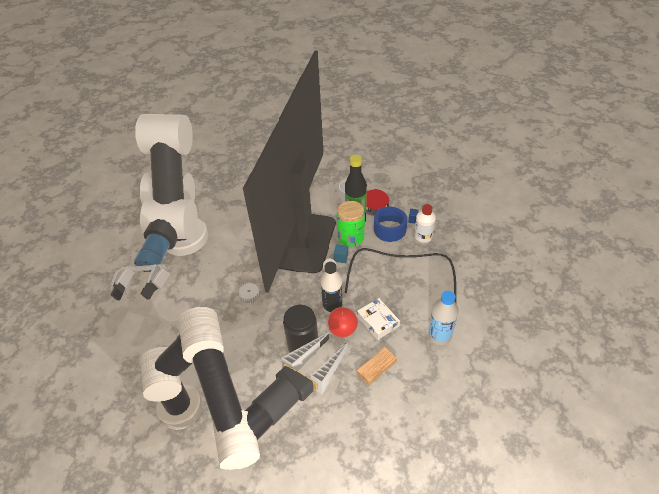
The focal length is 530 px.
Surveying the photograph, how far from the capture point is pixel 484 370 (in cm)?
122.6

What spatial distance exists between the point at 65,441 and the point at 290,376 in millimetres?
528

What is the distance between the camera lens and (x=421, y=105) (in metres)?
1.951

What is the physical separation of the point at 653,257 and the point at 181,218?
4.121 ft

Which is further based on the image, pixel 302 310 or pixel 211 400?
pixel 302 310

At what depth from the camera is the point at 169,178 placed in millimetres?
1317

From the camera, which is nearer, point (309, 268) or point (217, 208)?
point (309, 268)

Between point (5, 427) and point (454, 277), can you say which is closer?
point (5, 427)

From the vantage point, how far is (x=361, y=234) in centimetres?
147.3

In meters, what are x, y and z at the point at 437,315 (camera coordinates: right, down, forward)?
(0.247, 0.155, 1.198)

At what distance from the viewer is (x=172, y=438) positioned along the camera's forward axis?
114.6cm

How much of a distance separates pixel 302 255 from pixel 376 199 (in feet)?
0.950

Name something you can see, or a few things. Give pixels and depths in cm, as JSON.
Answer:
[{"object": "jar", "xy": [350, 223], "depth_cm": 142.3}, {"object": "cube", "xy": [340, 253], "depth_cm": 143.7}, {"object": "gear", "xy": [249, 293], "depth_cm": 137.7}, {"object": "box", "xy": [378, 319], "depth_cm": 129.8}]

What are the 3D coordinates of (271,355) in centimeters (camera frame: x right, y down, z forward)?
(-14.1, 26.2, 127.4)

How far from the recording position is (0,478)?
3.619 ft

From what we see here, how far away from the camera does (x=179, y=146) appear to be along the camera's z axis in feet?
4.338

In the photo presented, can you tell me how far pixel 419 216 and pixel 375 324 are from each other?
1.137 ft

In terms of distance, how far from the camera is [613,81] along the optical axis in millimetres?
2009
